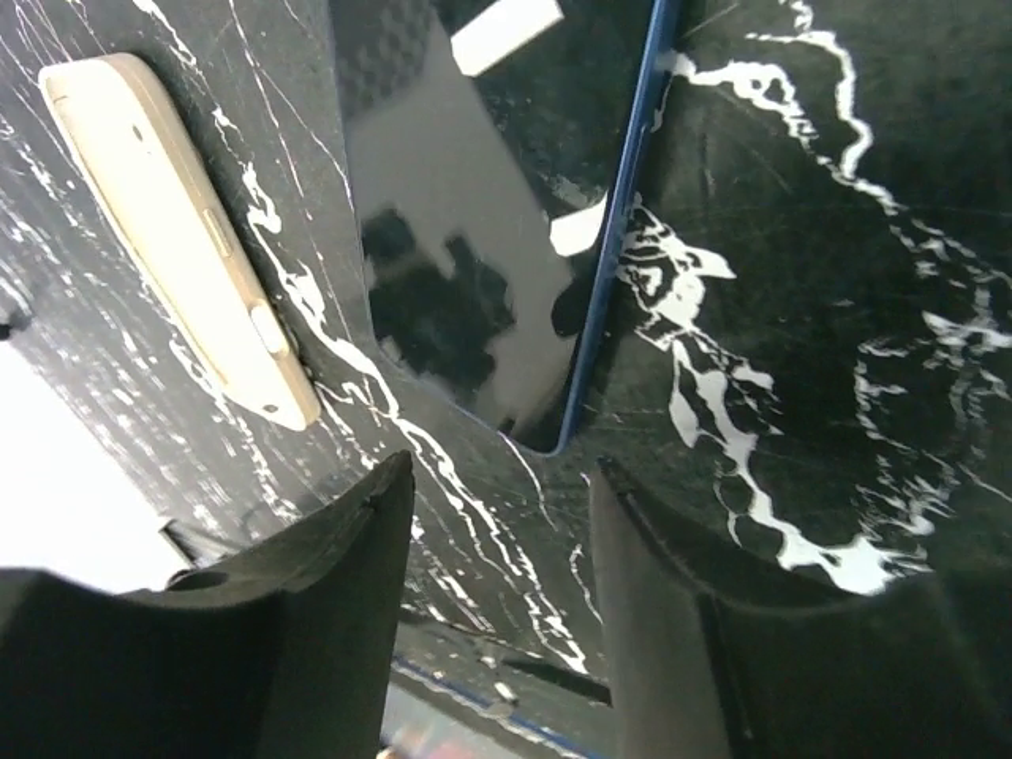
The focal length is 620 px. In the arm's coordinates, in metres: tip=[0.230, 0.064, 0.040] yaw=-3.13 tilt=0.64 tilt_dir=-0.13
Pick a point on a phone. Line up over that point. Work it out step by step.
Phone: at (497, 119)
Going straight down, the gripper lands at: (552, 413)
Offset right in the image ≈ -0.018 m
Offset up in the image ≈ 0.071 m
Image right, in the arm's axes = (cos(yaw), sin(yaw)) = (cos(-3.13), sin(-3.13)) = (-1.000, -0.012)
Image up, in the arm's axes = (-sin(yaw), cos(yaw)) = (0.012, -1.000)
Move = offset right × image right + offset up × image up = -0.018 × (-1.000, -0.012) + 0.071 × (0.012, -1.000) = (0.019, -0.071) m
Target = tip + move = (0.230, 0.064) + (0.019, -0.071) = (0.249, -0.007) m
Distance to move = √(0.019² + (-0.071)²) = 0.073 m
Lined up before moving (within 0.02 m)? 0.073 ≥ 0.02, so no
